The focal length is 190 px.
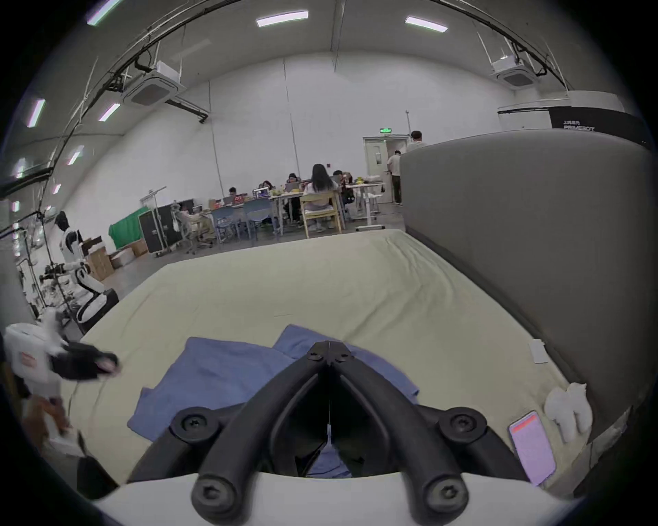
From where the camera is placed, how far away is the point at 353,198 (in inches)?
167.33

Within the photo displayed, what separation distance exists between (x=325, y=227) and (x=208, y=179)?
4.860m

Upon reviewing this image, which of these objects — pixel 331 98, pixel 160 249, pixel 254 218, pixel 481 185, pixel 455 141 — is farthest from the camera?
pixel 331 98

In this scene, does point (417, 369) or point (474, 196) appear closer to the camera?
point (417, 369)

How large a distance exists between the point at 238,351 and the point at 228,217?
12.049 ft

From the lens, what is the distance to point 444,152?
0.623 metres

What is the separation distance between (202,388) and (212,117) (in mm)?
7525

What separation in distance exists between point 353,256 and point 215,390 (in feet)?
2.634

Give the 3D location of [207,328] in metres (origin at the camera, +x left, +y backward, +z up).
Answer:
(0.414, -0.557, -0.222)

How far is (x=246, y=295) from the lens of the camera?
2.433ft

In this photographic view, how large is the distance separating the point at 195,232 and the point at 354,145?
5.035m

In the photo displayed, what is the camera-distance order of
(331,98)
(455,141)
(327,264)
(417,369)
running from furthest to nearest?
(331,98) → (327,264) → (455,141) → (417,369)

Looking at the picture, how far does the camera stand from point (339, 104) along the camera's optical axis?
15.560 feet

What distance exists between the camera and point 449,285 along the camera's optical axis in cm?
61.1

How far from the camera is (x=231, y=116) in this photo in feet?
15.146

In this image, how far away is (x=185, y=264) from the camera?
4.201ft

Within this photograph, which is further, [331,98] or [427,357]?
[331,98]

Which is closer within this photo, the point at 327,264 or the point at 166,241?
the point at 327,264

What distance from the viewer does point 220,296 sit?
749mm

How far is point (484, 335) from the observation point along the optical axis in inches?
15.03

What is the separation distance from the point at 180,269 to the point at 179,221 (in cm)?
315.4

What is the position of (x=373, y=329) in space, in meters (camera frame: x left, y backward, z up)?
(-0.119, -0.495, -0.177)

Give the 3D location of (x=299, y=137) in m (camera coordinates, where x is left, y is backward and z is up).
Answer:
(0.918, -5.123, 3.855)
